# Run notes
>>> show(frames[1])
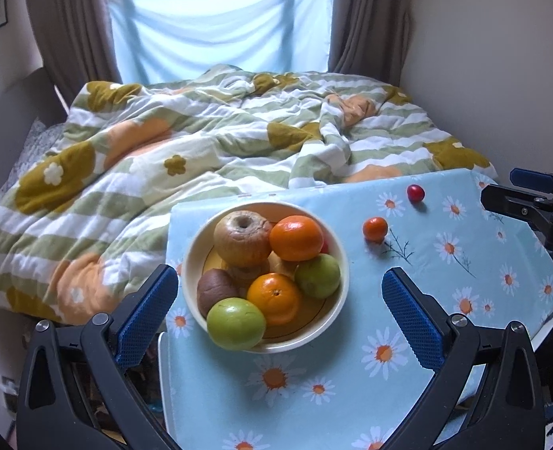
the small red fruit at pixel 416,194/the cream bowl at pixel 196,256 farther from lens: the small red fruit
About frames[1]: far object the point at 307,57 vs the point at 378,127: the point at 307,57
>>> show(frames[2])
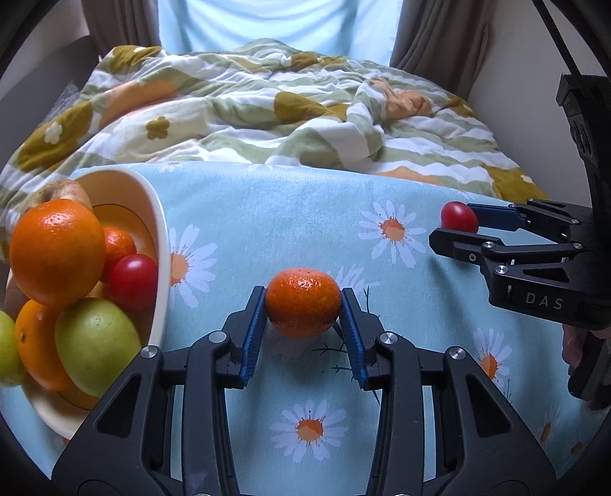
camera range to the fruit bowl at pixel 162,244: 10 centimeters
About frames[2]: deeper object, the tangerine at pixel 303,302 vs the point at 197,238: the point at 197,238
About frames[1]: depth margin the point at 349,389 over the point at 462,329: 17 centimeters
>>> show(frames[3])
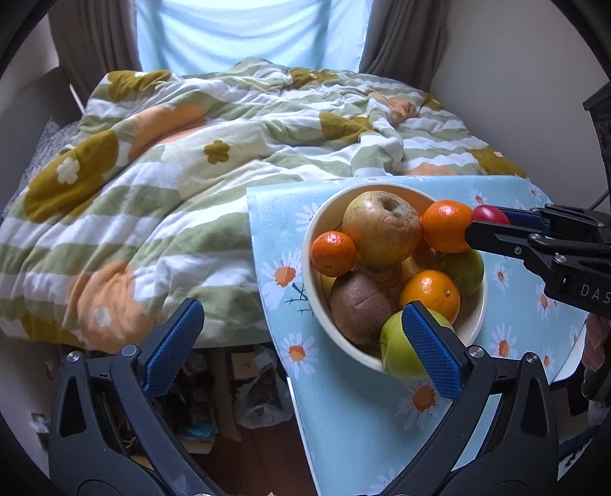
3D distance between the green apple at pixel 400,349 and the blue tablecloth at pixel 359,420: 9 centimeters
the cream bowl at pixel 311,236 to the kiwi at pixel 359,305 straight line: 7 centimeters
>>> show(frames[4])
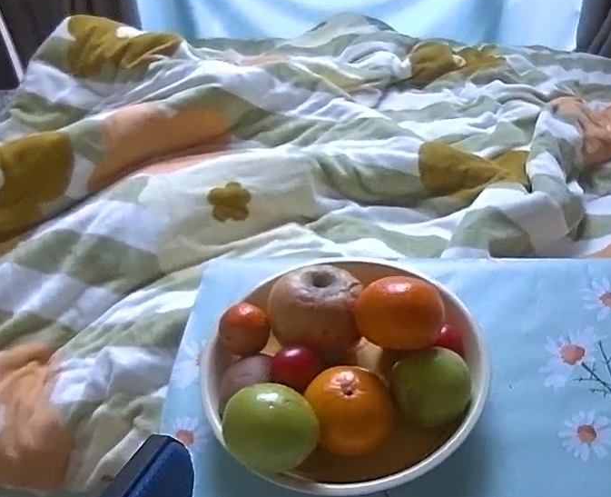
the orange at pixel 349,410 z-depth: 33 centimeters
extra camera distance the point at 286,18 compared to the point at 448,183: 72 centimeters
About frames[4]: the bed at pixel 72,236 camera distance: 81 centimeters
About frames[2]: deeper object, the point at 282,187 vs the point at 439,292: the point at 282,187
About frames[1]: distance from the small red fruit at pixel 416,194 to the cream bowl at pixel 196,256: 37 centimeters
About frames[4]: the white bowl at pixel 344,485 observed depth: 31 centimeters
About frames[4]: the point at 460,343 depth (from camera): 39 centimeters
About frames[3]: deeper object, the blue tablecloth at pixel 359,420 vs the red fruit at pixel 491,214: the blue tablecloth
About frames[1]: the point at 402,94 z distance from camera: 100 centimeters
